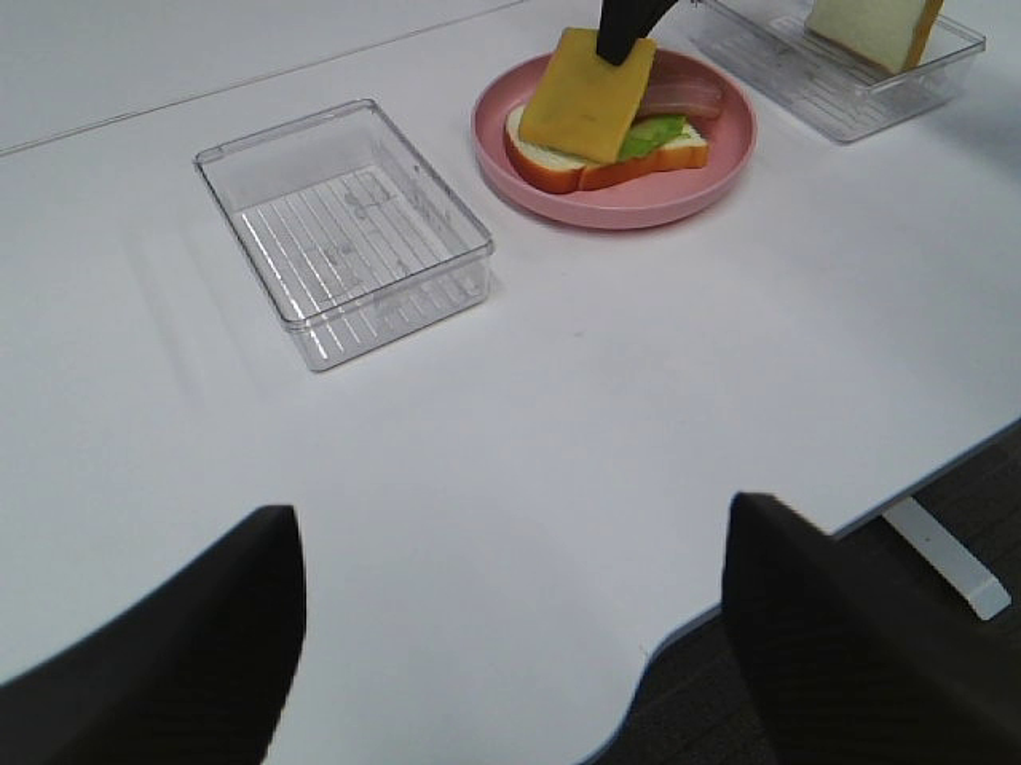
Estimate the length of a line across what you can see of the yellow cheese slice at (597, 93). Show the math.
Physical size ≈ 7.3 cm
Edges: (544, 73), (635, 107)
Apparent size = sqrt((635 - 544)^2 + (107 - 73)^2) = 97 px
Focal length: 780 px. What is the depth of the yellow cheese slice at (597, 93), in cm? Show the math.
Depth = focal length * physical size / apparent size = 780 * 7.3 / 97 = 58.7 cm
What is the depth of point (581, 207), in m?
0.529
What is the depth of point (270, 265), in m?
0.533
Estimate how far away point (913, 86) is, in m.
0.613
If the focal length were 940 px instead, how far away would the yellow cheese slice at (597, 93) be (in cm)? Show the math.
Depth = focal length * physical size / apparent size = 940 * 7.3 / 97 = 70.7 cm
